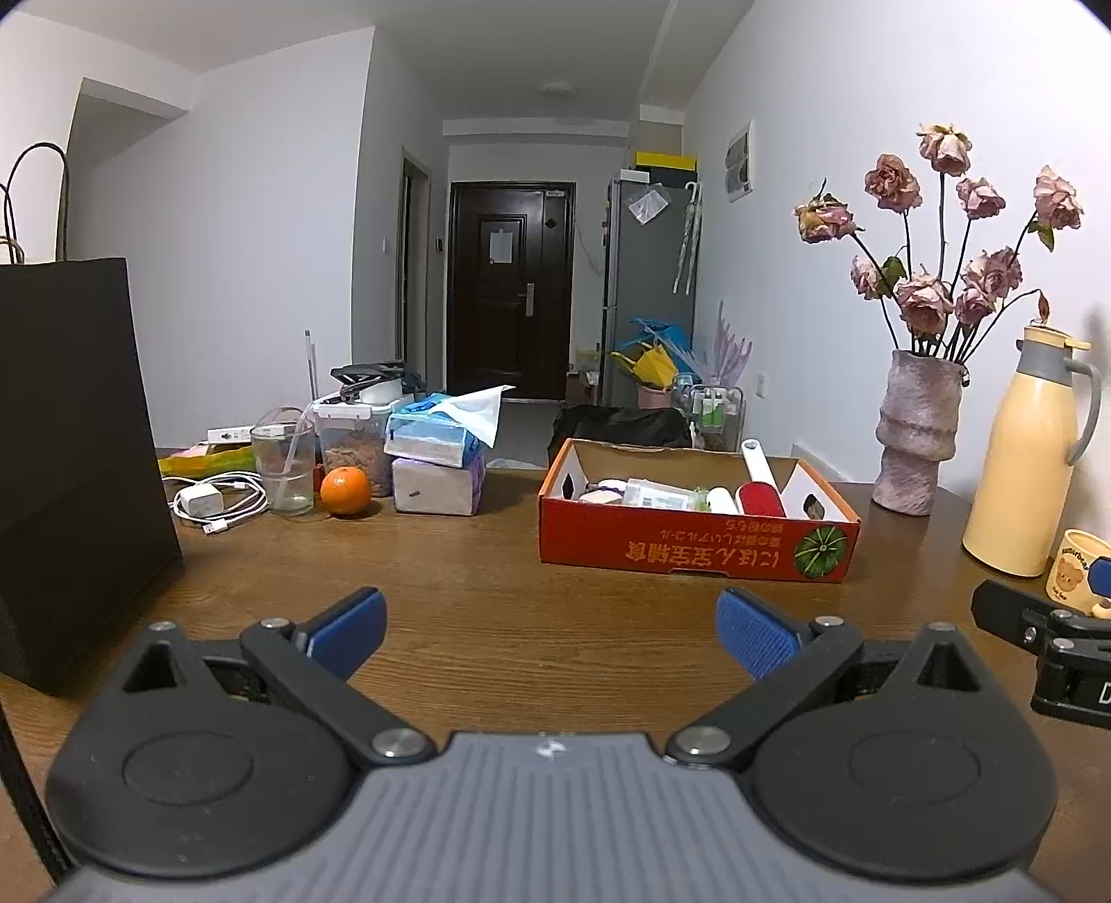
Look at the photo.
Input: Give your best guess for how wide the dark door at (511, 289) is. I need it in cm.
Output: about 115.6 centimeters
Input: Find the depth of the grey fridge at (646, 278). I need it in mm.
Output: about 3027 millimeters
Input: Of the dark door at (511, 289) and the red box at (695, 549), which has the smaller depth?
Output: the red box
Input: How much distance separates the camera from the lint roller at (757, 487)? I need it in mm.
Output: about 583 millimeters
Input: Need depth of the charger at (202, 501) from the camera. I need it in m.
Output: about 0.546 meters
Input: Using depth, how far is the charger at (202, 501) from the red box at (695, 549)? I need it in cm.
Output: about 58.3 centimeters
